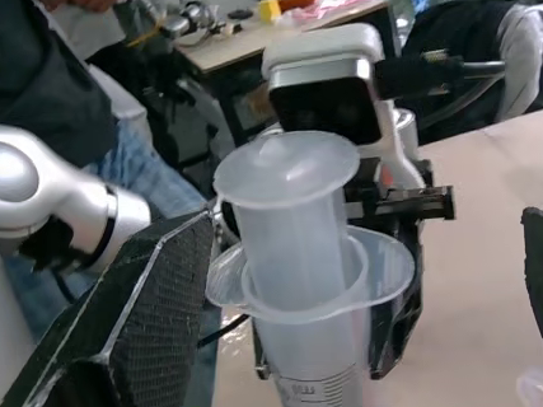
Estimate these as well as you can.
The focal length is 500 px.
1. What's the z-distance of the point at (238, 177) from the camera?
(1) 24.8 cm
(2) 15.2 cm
2
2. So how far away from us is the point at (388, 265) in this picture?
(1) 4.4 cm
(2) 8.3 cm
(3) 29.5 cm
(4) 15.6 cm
4
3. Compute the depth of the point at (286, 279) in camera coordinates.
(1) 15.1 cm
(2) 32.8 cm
1
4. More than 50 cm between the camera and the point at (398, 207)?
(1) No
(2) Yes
1
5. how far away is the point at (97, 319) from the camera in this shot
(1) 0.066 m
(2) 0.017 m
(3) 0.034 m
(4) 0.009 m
1
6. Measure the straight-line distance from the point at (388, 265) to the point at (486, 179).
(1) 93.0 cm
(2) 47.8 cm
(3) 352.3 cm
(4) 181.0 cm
2
